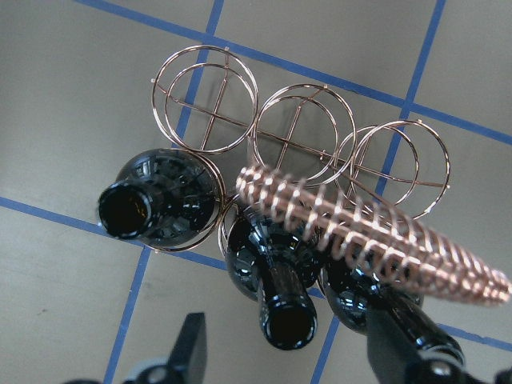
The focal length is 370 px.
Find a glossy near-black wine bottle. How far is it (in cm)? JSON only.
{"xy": [162, 199], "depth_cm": 18.4}
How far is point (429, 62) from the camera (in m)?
0.417
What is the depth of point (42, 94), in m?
0.402
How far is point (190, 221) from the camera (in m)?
0.247
